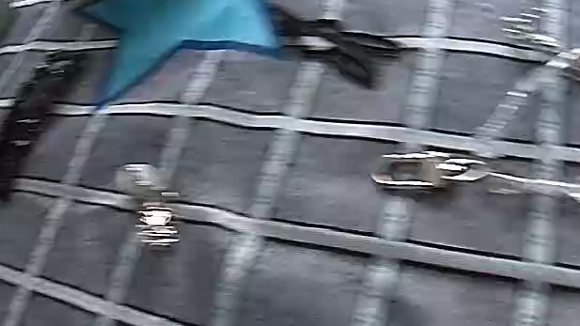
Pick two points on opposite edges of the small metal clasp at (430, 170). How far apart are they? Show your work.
Actual span: about 3.5 cm
Edge pixels: (374, 170), (488, 170)
Span in pixels = 488 - 374 = 114 px
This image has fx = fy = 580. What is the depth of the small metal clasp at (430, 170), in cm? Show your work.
Depth = focal length * actual span / span in pixels = 580 * 3.5 / 114 = 17.8 cm
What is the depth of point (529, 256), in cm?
14.6
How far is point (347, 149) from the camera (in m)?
0.183
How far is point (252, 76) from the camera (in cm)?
21.4
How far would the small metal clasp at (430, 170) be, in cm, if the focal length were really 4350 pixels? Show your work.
Depth = focal length * actual span / span in pixels = 4350 * 3.5 / 114 = 133.6 cm
